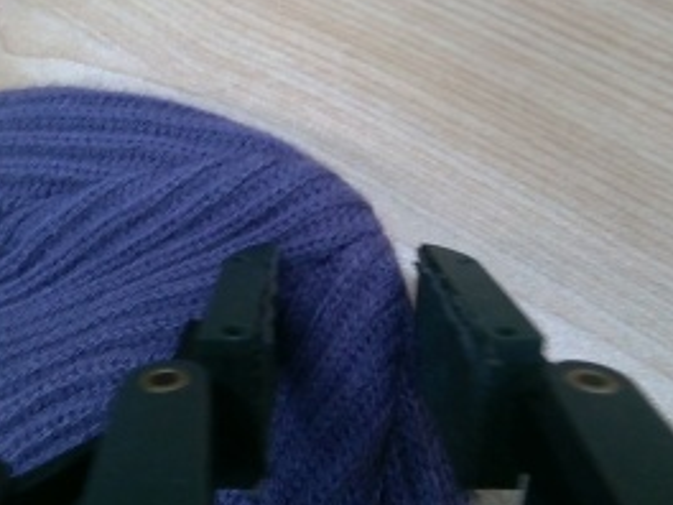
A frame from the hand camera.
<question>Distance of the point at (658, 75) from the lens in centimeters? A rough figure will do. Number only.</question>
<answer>13</answer>
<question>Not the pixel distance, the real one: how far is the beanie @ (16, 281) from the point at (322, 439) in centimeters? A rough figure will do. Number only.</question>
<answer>7</answer>
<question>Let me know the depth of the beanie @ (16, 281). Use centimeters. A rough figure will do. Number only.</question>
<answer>11</answer>
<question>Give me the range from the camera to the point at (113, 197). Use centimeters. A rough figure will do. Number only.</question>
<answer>11</answer>
